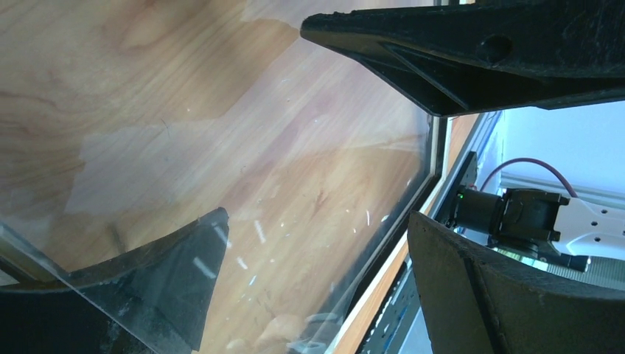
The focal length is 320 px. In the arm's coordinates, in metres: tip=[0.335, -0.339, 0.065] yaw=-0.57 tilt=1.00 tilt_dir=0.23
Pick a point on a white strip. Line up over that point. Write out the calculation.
White strip: pixel (256, 223)
Going straight down, the gripper lands at: (242, 192)
Error right in the image ≈ 0.010 m
Error up in the image ≈ -0.023 m
Image right, in the arm's axes = (cos(yaw), sin(yaw)) = (cos(-0.57), sin(-0.57)) = (0.842, -0.540)
Image up, in the arm's axes = (-sin(yaw), cos(yaw)) = (0.540, 0.842)
Move = error right · image right + error up · image up = 0.010 · (0.842, -0.540) + (-0.023) · (0.540, 0.842) = (-0.004, -0.025) m
New position = tip + move = (0.335, -0.339) + (-0.004, -0.025) = (0.331, -0.364) m
Distance to move = √((-0.004)² + (-0.025)²) = 0.025 m
Already lined up (within 0.02 m)? 0.025 ≥ 0.02, so no
